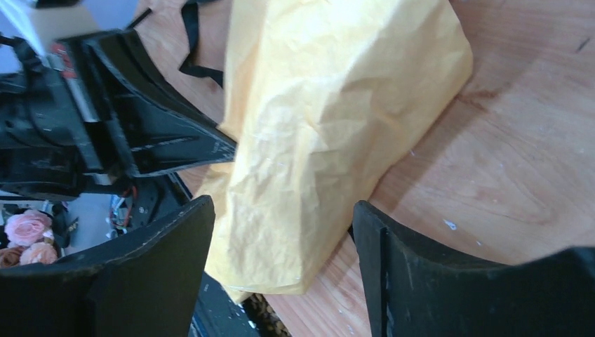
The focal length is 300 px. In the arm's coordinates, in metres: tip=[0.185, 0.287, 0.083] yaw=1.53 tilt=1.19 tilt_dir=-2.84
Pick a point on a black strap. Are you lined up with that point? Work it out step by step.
Black strap: pixel (191, 69)
Where the gripper would land if it went straight down: (306, 204)
Offset right in the image ≈ -0.198 m
Offset up in the image ≈ 0.166 m
Image right, in the arm's axes = (cos(yaw), sin(yaw)) = (cos(1.53), sin(1.53)) = (0.041, 0.999)
Image up, in the arm's axes = (-sin(yaw), cos(yaw)) = (-0.999, 0.041)
Move = offset right · image right + offset up · image up = -0.198 · (0.041, 0.999) + 0.166 · (-0.999, 0.041) = (-0.174, -0.191) m
New position = tip + move = (0.185, 0.287) + (-0.174, -0.191) = (0.011, 0.096) m
Length of the move = √((-0.174)² + (-0.191)²) = 0.258 m
Lined up (within 0.02 m)? 0.258 ≥ 0.02, so no
